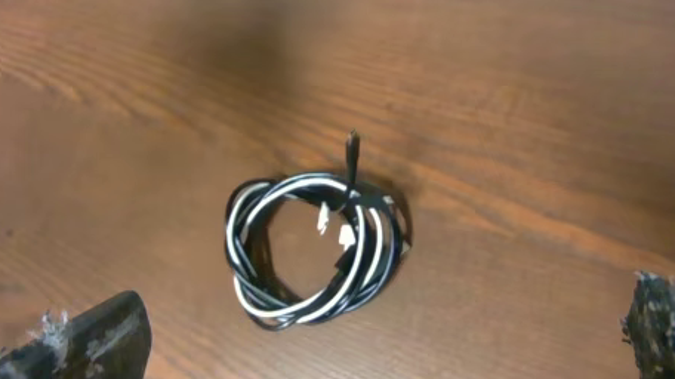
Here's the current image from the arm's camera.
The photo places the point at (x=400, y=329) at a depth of 0.340 m.
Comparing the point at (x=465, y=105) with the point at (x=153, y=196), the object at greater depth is the point at (x=153, y=196).
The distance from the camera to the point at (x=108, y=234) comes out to 0.451 m.
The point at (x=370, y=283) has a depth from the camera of 0.343 m.
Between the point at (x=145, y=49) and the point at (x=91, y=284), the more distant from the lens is the point at (x=145, y=49).
